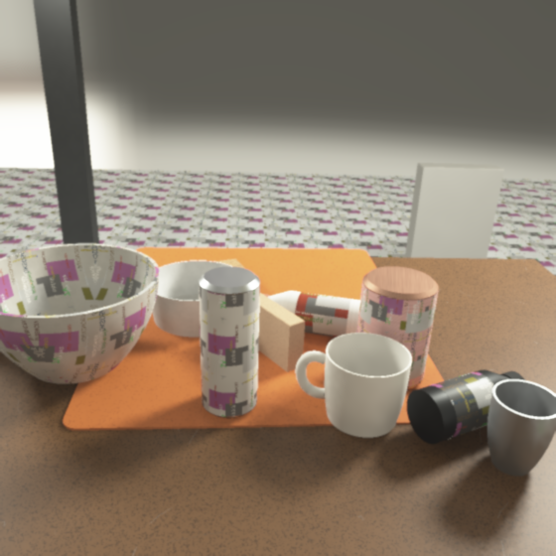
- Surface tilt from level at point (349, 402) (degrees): 87
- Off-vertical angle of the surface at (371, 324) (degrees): 0
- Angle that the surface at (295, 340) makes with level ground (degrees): 90
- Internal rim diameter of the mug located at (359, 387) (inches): 2.9
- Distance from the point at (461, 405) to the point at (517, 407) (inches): 2.0
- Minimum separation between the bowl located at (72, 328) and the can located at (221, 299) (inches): 2.6
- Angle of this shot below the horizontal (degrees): 24
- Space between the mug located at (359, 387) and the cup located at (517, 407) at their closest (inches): 2.7
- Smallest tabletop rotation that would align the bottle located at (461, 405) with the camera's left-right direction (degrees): 27
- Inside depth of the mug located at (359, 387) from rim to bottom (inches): 2.4
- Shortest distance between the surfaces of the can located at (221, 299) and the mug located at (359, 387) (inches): 1.4
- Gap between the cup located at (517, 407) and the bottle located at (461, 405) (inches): 0.3
